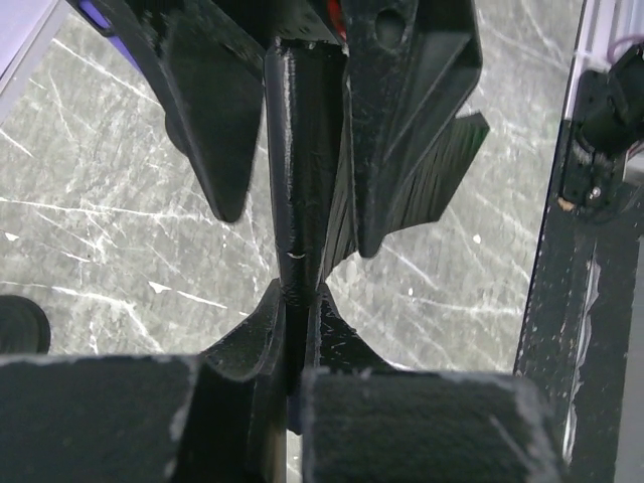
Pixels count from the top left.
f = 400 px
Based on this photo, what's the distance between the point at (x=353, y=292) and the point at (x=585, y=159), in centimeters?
Looks like 34.3 centimeters.
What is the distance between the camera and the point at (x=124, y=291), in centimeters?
46.0 centimeters or so.
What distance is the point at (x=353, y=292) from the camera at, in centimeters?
It's about 46.2 centimeters away.
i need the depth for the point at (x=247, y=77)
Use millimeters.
It's about 161 millimeters away.
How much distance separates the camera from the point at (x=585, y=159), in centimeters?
Estimated at 49.7 centimeters.
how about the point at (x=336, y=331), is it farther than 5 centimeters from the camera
yes
